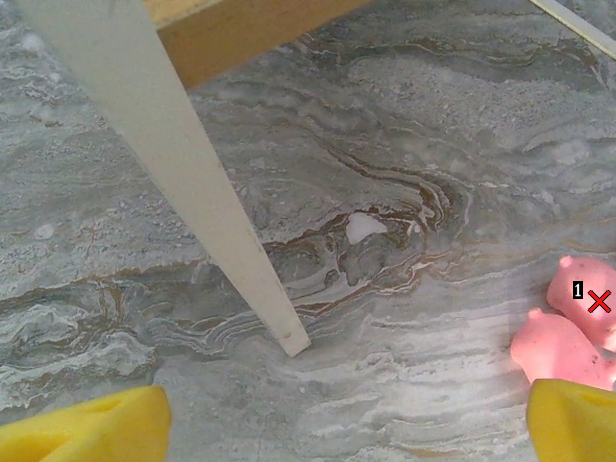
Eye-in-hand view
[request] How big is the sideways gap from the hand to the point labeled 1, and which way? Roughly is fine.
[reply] 11 cm to the right
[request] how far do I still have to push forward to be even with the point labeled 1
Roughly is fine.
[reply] about 8 cm
